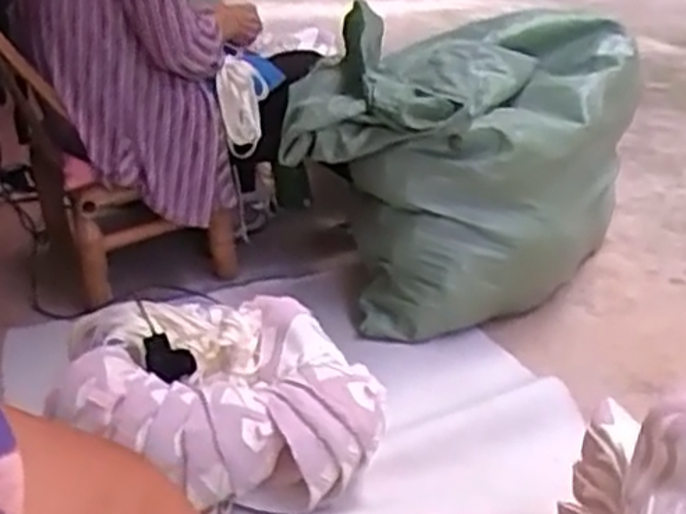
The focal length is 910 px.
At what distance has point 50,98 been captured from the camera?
1.408 meters

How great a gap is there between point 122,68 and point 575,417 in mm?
860

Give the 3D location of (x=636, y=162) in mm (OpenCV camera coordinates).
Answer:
(710, -229, 2224)

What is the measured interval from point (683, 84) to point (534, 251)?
157.1cm

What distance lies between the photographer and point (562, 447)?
119.9 centimetres

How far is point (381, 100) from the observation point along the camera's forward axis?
1323 mm

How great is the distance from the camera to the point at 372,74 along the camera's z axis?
4.446 ft

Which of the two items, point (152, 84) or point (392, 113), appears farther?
point (152, 84)

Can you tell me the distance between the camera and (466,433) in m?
1.247

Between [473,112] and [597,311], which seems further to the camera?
[597,311]

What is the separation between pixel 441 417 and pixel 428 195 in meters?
0.339

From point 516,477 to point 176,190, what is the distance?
2.384 feet

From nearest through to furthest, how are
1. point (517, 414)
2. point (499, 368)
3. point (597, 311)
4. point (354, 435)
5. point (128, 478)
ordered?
point (128, 478) < point (354, 435) < point (517, 414) < point (499, 368) < point (597, 311)

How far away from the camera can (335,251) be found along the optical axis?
1.801 metres

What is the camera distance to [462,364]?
4.701 feet

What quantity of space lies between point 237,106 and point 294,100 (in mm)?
147

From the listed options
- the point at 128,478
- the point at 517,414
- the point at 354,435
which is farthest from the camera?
the point at 517,414

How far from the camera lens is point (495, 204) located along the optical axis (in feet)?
4.505

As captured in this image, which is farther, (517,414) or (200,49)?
(200,49)

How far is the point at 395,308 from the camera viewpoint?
1468 millimetres

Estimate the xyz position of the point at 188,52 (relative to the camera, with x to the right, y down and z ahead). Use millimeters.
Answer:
(-244, -324, 1438)

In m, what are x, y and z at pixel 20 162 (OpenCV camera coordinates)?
(-0.667, -0.196, 1.858)

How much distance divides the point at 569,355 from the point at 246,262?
0.689 metres
